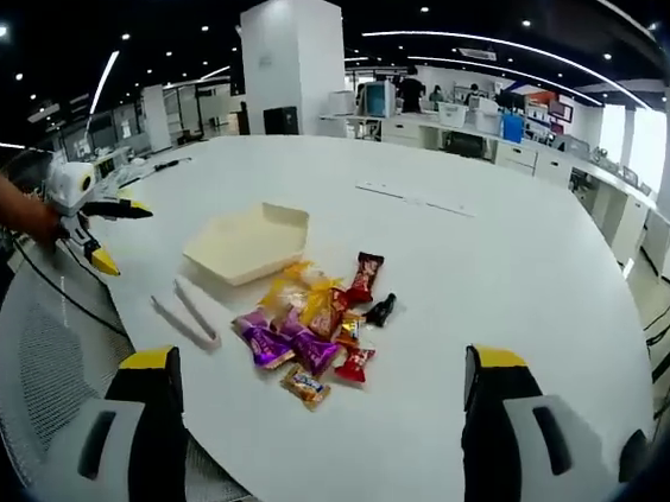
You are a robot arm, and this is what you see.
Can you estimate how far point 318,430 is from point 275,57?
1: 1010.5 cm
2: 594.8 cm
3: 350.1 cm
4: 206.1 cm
3
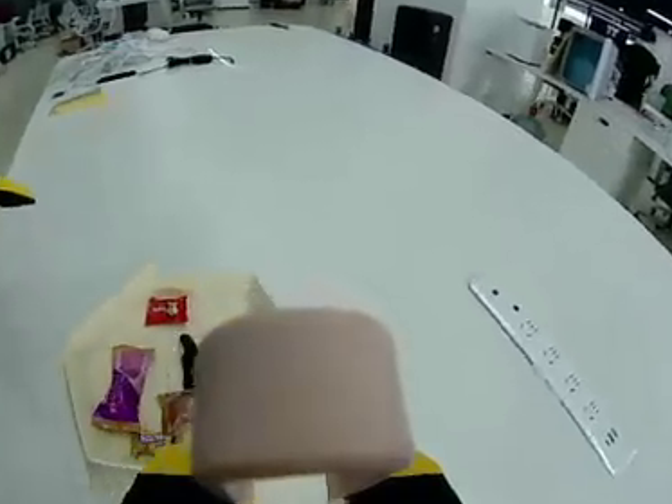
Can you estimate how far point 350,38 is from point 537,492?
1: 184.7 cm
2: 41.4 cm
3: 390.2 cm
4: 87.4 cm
3
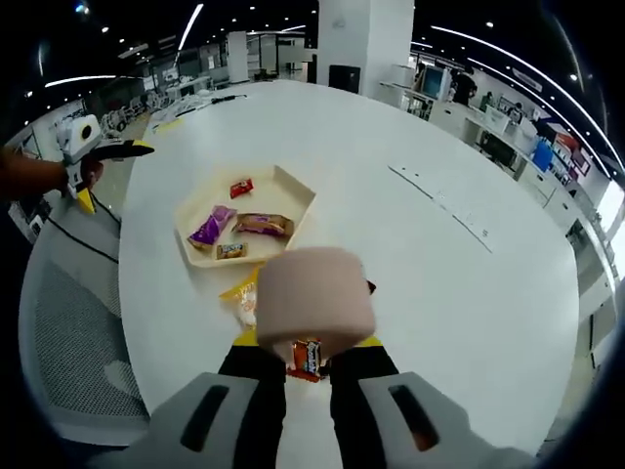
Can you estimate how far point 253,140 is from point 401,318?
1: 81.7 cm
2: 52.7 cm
2
